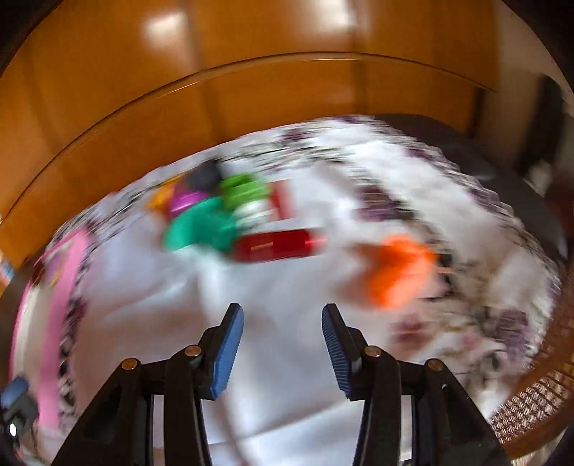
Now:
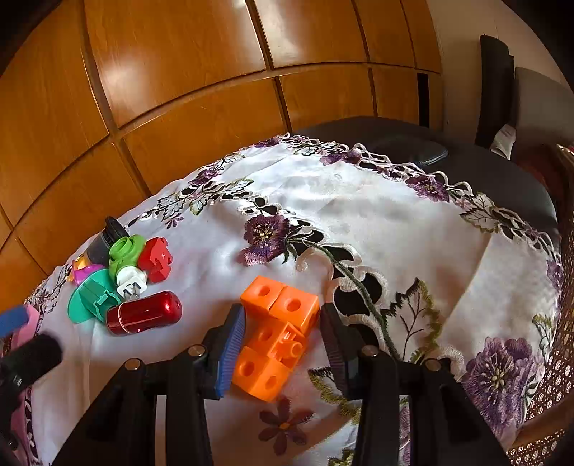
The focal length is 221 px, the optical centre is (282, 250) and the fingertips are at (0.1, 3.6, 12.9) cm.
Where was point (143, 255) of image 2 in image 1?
[268, 194]
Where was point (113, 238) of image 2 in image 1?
[219, 172]
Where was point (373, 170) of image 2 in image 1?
[445, 173]
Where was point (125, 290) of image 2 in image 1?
[252, 221]
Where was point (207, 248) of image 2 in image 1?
[323, 201]
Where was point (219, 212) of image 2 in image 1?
[326, 172]
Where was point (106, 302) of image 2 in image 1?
[232, 228]
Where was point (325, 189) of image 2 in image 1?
[412, 177]
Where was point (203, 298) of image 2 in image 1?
[337, 240]
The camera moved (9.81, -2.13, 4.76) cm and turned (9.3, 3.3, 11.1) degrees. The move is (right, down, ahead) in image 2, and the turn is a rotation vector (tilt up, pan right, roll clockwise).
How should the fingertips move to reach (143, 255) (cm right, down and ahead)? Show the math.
In image 1: (268, 194)
Lens distortion: too large to triangulate
Estimated depth ≈ 17.2 cm
Right of the camera ≈ -12.5 cm
Down from the camera ≈ 0.5 cm
Offset = (right, down, depth) - fingertips = (-12.5, 0.5, 17.2) - (0.1, 3.6, 12.9) = (-12.6, -3.1, 4.3) cm
Is that point where the fingertips would close? no
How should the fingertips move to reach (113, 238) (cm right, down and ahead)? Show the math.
In image 1: (219, 172)
Lens distortion: too large to triangulate
Estimated depth ≈ 20.9 cm
Right of the camera ≈ -20.2 cm
Down from the camera ≈ -1.4 cm
Offset = (right, down, depth) - fingertips = (-20.2, -1.4, 20.9) - (0.1, 3.6, 12.9) = (-20.3, -5.0, 8.0) cm
Is that point where the fingertips would close? no
